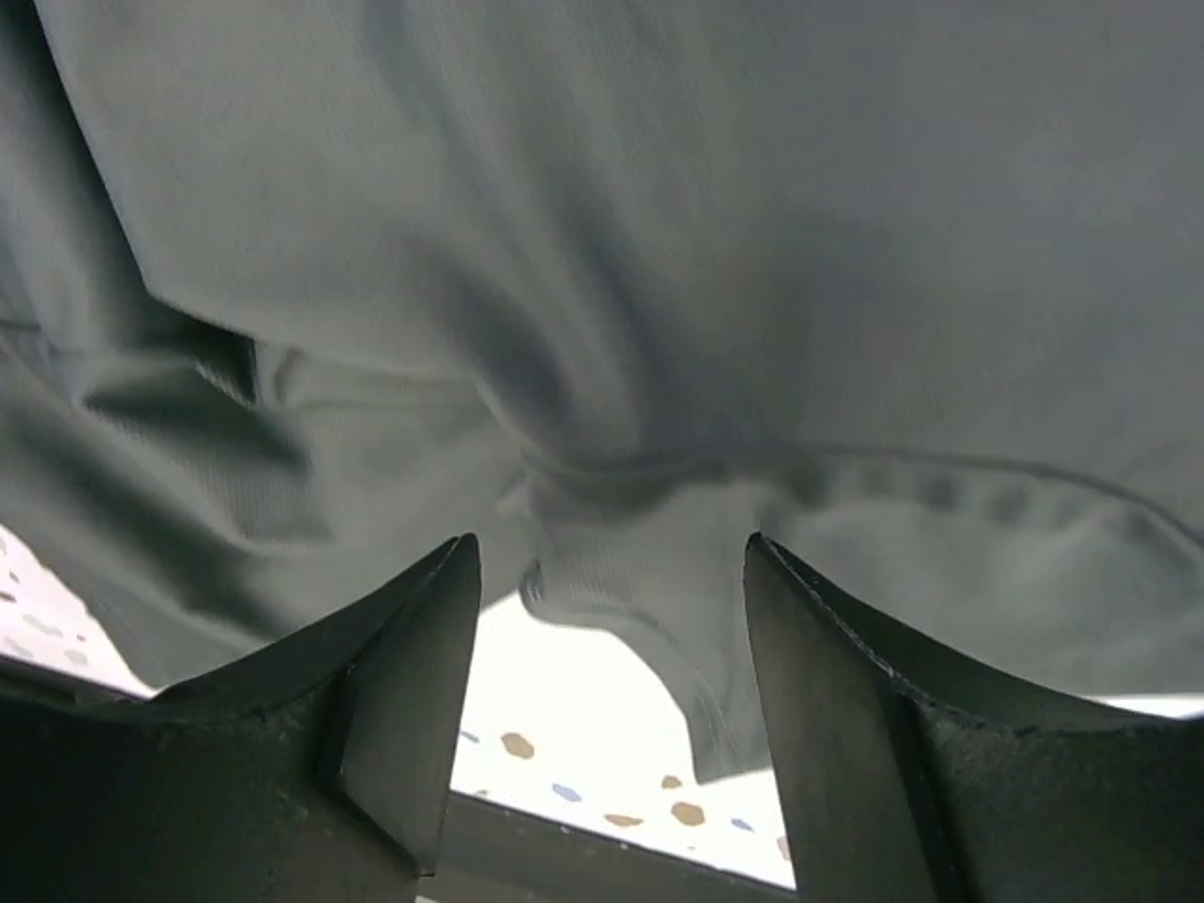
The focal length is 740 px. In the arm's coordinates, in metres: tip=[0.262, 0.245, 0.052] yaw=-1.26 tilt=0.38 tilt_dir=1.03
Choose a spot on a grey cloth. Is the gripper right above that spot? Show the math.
Grey cloth: at (608, 286)
Spot straight below the gripper: (653, 447)
Error right in the picture ≈ -0.011 m
Error up in the picture ≈ 0.040 m
Picture right, in the arm's axes = (cos(yaw), sin(yaw)) = (cos(-1.26), sin(-1.26)) = (0.306, -0.952)
Picture up, in the arm's axes = (-sin(yaw), cos(yaw)) = (0.952, 0.306)
Move = error right × picture right + error up × picture up = -0.011 × (0.306, -0.952) + 0.040 × (0.952, 0.306) = (0.035, 0.023) m
Goal = tip + move = (0.262, 0.245) + (0.035, 0.023) = (0.297, 0.268) m
Distance to move = √(0.035² + 0.023²) = 0.042 m
Lined up (within 0.02 m)? 0.042 ≥ 0.02, so no
